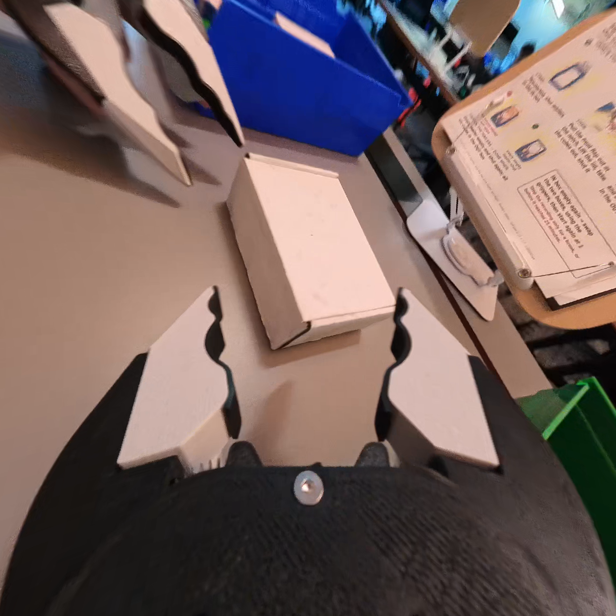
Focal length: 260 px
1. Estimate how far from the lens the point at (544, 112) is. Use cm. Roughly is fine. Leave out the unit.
32
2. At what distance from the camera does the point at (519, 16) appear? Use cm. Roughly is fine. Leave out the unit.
388
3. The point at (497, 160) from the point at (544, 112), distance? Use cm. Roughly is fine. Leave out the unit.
7
